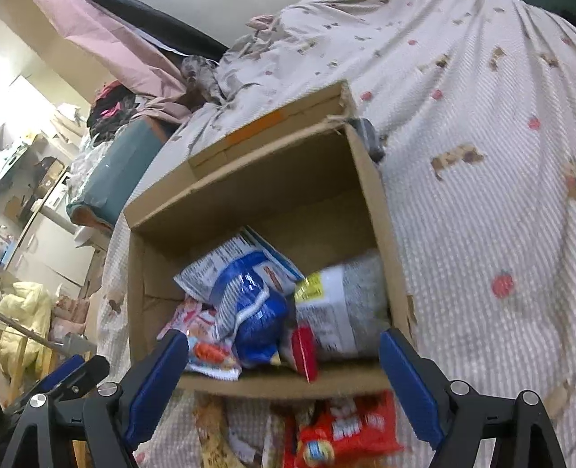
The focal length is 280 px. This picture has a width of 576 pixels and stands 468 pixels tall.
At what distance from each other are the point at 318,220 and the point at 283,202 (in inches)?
1.65

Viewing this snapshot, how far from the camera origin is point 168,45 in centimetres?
97.3

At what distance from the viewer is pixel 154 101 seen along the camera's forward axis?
2.685 ft

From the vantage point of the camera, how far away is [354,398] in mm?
174

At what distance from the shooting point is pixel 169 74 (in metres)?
0.94

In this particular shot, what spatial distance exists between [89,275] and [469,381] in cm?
287.8

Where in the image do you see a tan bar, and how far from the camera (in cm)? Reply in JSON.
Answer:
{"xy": [218, 449], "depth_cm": 20.8}

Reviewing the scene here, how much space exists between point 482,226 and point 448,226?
3.6 cm

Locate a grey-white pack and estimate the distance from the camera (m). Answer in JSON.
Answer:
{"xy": [339, 305], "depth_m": 0.203}

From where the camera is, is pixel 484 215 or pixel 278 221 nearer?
pixel 484 215

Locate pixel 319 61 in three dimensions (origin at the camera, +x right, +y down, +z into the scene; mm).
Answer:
(88, -478, 651)

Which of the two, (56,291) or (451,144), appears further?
(56,291)

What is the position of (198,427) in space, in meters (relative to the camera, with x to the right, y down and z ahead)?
(-0.099, 0.212, 0.238)

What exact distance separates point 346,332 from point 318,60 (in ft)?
2.39

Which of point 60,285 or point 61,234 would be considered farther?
point 61,234

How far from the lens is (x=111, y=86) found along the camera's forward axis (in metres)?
0.86

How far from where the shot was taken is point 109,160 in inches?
22.37

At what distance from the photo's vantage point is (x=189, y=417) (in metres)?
0.26

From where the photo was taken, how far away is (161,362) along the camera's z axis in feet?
0.27

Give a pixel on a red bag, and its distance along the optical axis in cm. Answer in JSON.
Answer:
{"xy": [353, 426], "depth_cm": 14.4}
